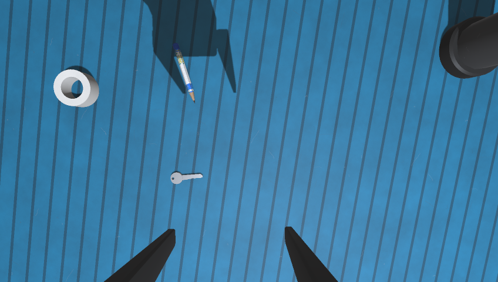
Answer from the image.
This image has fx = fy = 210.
Query: How far must the arm move sideways so the gripper is aligned with the pencil?
Result: 86 millimetres to the left
Query: Checking: how far is the pencil from my camera right now?
Result: approximately 325 millimetres
Query: Give me the side offset to the roll of tape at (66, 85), measured from the fingertips.
Result: 263 millimetres to the left
